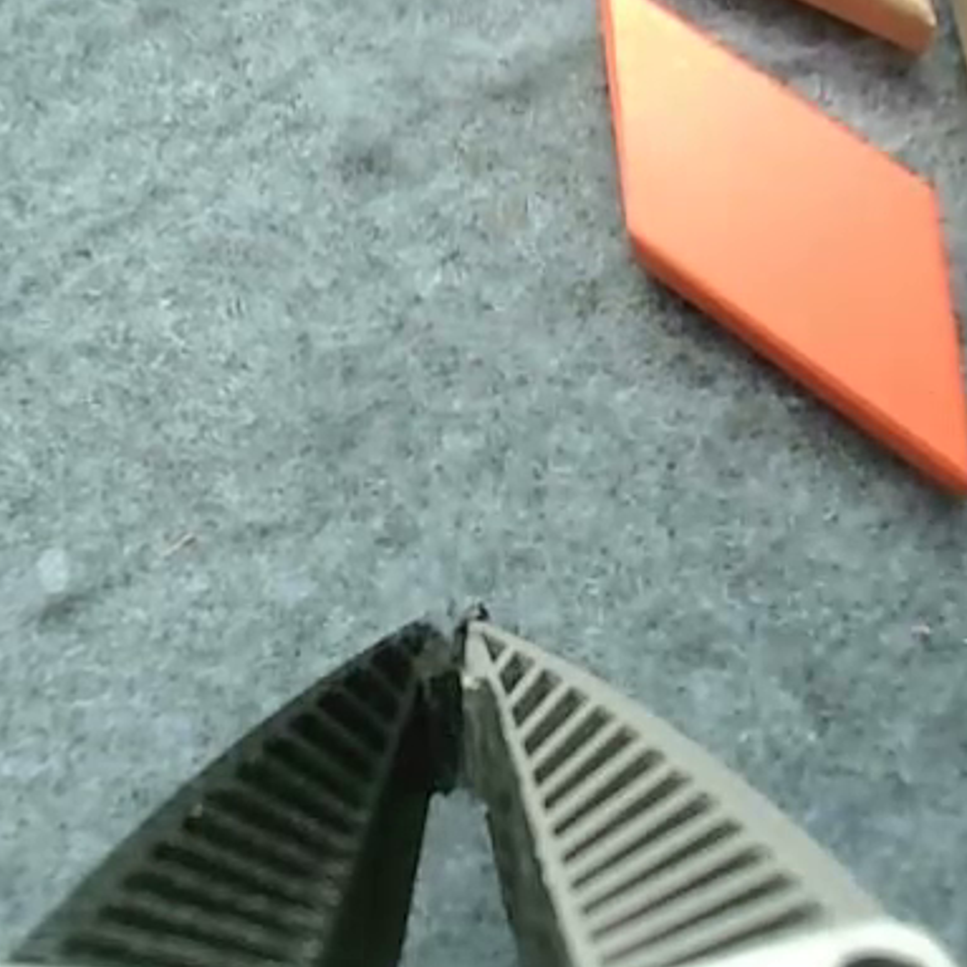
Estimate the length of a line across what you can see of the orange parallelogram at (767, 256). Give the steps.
Real span ≈ 2.7 cm
Edge pixels: (717, 325), (858, 134)
Apparent span = √((858 − 717)² + (325 − 134)²) = 237 px
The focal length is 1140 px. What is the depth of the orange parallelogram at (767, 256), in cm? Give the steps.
Depth = focal length × real span ÷ apparent span = 1140 × 2.7 ÷ 237 = 13.0 cm
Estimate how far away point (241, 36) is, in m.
0.155
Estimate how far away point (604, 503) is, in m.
0.140
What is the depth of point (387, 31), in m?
0.151
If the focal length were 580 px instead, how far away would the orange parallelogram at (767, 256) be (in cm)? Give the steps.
Depth = focal length × real span ÷ apparent span = 580 × 2.7 ÷ 237 = 6.6 cm
